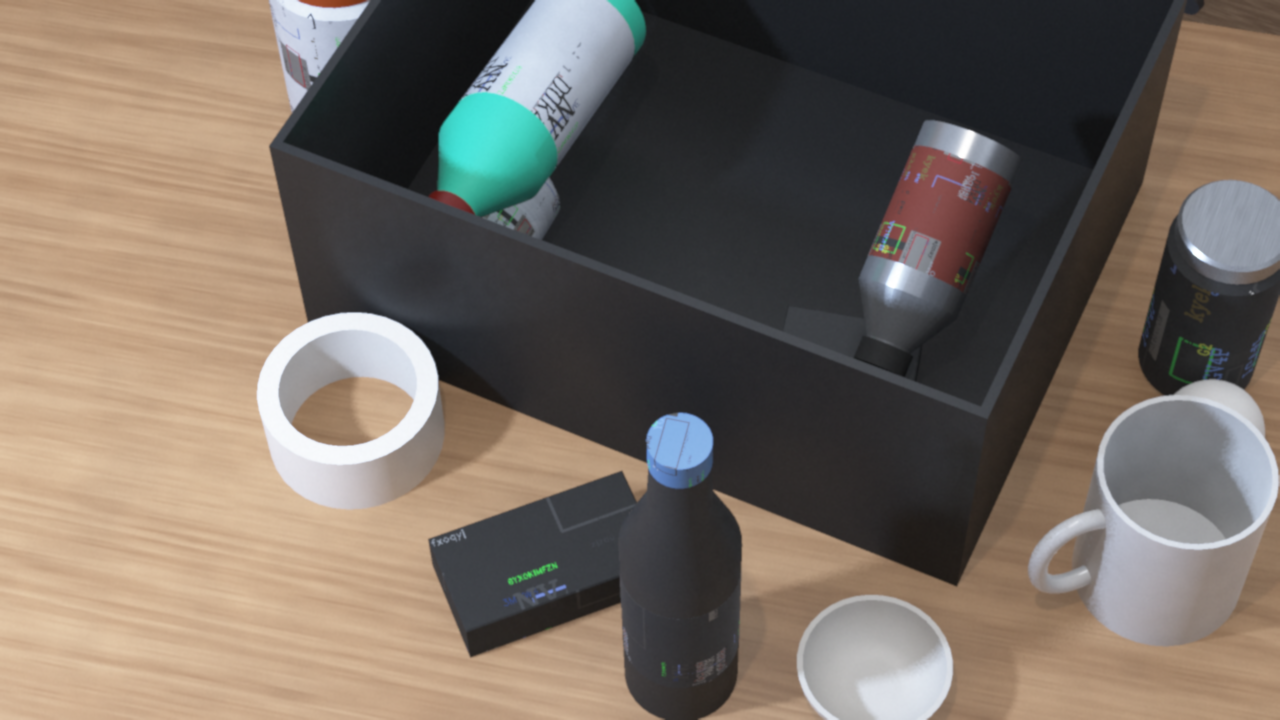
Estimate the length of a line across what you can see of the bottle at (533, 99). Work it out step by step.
Physical size ≈ 6.3 cm
Edges: (486, 66), (579, 132)
Apparent size = √((579 − 486)² + (132 − 66)²) = 114 px
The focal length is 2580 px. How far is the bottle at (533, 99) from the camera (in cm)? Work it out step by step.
Depth = focal length × physical size / apparent size = 2580 × 6.3 / 114 = 142.6 cm
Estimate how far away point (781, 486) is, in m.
1.39
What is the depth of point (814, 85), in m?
1.58
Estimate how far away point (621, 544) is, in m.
1.24
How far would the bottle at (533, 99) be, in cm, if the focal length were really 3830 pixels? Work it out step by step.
Depth = focal length × physical size / apparent size = 3830 × 6.3 / 114 = 211.7 cm
